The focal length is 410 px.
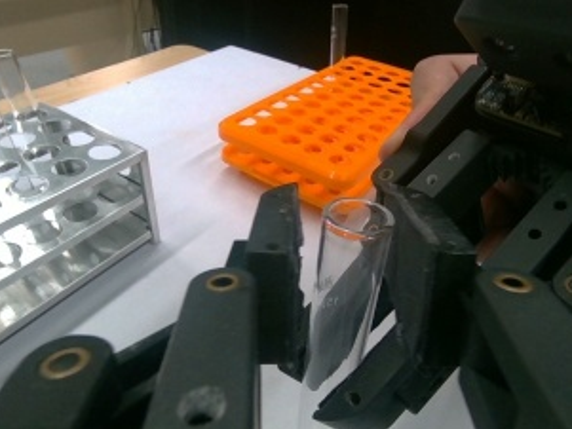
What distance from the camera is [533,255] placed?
0.315ft

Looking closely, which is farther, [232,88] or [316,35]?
[316,35]

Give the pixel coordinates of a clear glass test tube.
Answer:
(348, 261)

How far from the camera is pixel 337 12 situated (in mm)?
404

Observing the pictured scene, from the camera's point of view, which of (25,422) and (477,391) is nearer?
(25,422)

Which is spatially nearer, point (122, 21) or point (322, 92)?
point (322, 92)

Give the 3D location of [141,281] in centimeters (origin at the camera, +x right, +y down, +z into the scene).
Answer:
(-9.1, 4.3, 26.4)

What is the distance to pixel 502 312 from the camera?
0.062m

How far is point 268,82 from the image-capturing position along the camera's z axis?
1.741 feet

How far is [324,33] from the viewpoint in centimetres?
121.5

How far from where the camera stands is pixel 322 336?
89 millimetres

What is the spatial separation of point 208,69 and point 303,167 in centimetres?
31.9

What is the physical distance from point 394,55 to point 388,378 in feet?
3.766

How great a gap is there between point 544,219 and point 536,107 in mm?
34

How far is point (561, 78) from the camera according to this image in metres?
0.100

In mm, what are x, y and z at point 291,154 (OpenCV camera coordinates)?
(5, -44, 305)

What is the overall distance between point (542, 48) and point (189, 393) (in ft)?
0.331

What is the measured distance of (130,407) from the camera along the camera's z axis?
64 millimetres
